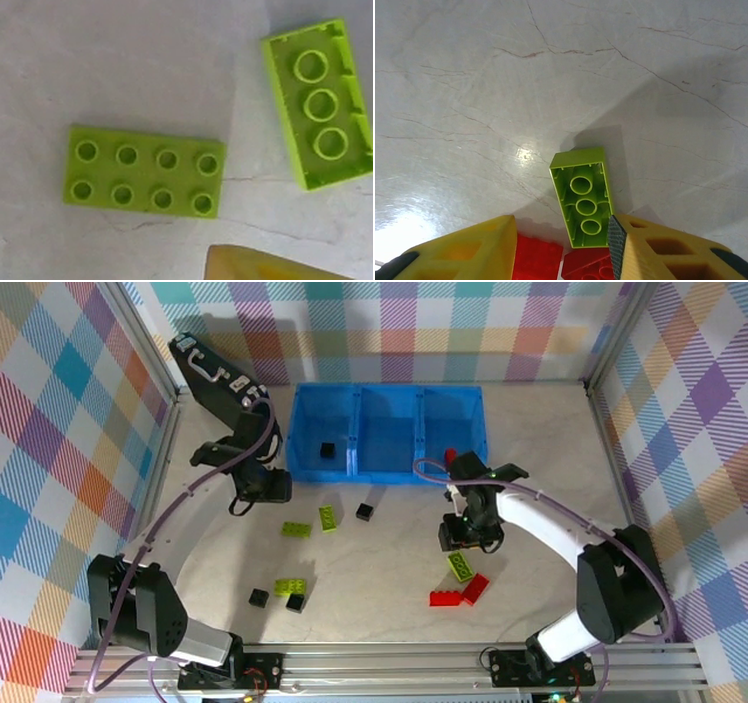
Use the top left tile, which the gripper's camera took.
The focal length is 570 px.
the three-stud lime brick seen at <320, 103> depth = 0.238 m
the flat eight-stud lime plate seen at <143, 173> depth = 0.229 m
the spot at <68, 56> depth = 0.225 m
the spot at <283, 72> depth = 0.233 m
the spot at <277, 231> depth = 0.257 m
